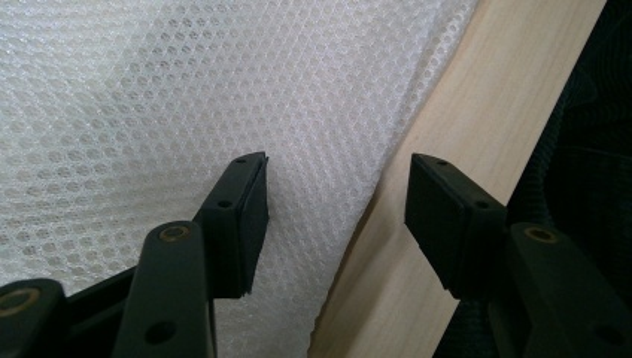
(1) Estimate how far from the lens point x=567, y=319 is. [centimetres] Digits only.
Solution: 5.1
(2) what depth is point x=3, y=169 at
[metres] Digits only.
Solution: 0.096
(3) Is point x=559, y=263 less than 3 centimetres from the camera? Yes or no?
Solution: no
